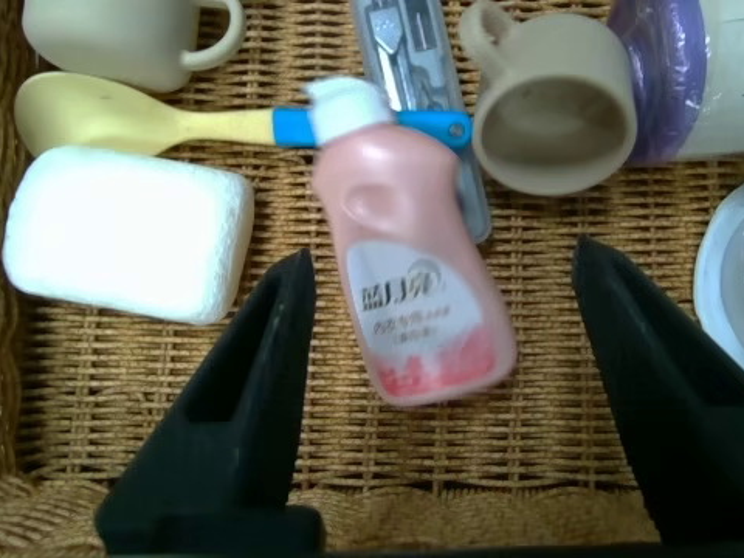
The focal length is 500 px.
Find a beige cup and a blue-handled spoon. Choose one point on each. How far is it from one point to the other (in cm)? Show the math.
Beige cup: at (552, 115), depth ≈ 17.4 cm
Blue-handled spoon: at (227, 126), depth ≈ 20.3 cm
Offset across the image ≈ 12.4 cm
Depth offset = 20.3 - 17.4 = 2.9 cm
Total distance = √(offset across the image² + depth offset²) = √(12.4² + 2.9²) = 12.7 cm
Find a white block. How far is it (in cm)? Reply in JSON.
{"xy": [126, 233], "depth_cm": 18.6}
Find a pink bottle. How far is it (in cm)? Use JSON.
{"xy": [405, 259], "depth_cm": 16.4}
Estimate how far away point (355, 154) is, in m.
0.17
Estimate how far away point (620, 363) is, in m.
0.10
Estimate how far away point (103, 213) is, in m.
0.18
